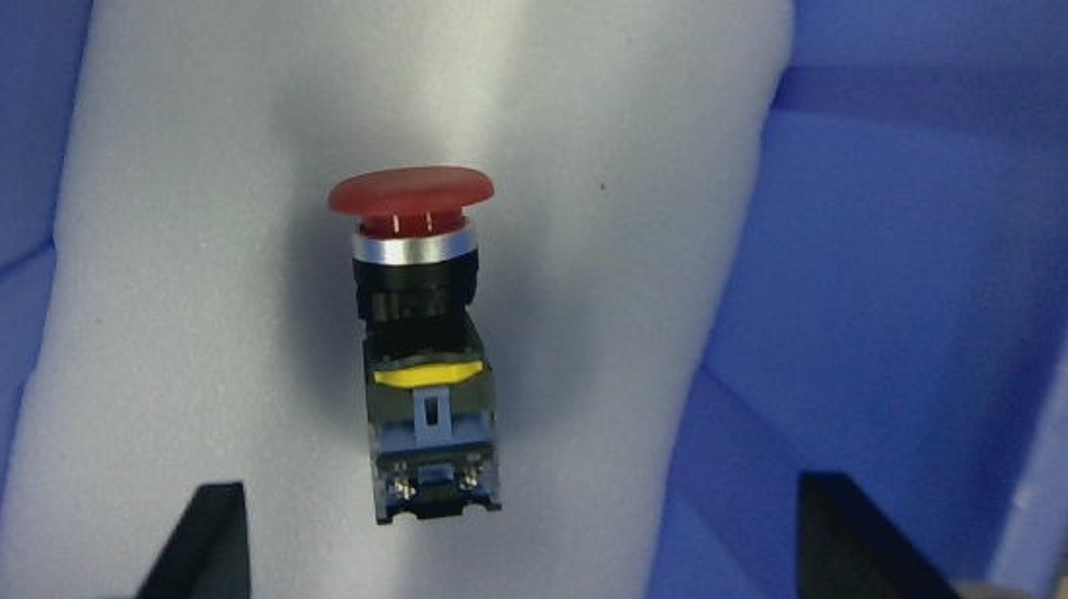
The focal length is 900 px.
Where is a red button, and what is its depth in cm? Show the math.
Pixel: (399, 201)
Edge pixels: (331, 207), (489, 197)
Span in the image = sqrt((489 - 331)^2 + (207 - 197)^2) = 158 px
Physical span ≈ 3.7 cm
Depth = focal length * physical span / span in the image = 900 * 3.7 / 158 = 21.1 cm
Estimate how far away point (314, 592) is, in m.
0.251
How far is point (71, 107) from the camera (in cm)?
22.5
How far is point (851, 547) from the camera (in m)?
0.125
